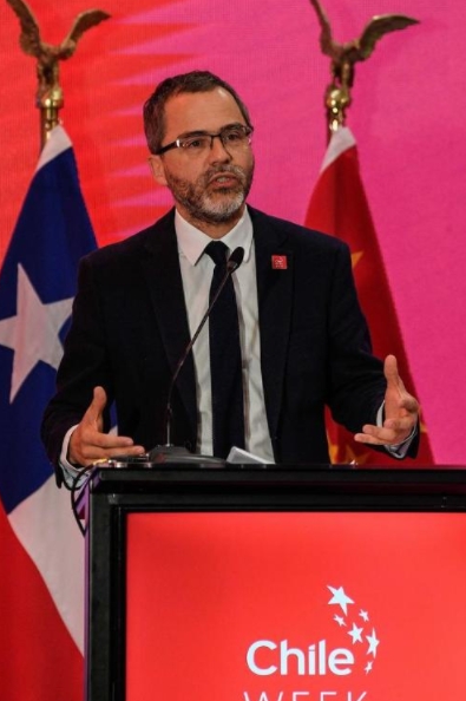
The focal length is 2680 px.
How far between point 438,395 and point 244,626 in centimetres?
442

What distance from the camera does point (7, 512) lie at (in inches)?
263

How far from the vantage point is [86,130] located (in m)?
7.52

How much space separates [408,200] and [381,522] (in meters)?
4.46

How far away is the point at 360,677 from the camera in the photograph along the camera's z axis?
321 cm

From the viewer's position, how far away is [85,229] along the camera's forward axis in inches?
275

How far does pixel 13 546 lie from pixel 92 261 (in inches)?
68.4

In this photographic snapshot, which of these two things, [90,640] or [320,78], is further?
[320,78]

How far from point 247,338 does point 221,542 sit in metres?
1.67

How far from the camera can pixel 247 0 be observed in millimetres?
7678

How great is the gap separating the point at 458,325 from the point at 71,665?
167 cm

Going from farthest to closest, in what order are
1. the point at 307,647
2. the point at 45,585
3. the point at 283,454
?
the point at 45,585
the point at 283,454
the point at 307,647

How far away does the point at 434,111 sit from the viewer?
775 centimetres

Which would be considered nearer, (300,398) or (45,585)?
(300,398)

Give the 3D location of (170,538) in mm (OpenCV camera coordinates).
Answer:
(-76, 228, 3246)

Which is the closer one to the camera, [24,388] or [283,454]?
[283,454]

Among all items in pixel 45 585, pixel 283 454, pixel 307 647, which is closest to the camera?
pixel 307 647

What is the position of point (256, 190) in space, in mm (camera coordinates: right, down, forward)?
(67, -454, 7600)

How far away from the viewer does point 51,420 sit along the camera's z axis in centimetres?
459

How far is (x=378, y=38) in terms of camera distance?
7191 millimetres

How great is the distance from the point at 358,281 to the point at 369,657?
153 inches

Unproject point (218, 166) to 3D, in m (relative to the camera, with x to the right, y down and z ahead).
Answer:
(-0.03, -0.34, 4.95)

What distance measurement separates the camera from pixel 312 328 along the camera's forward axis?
4.87 metres
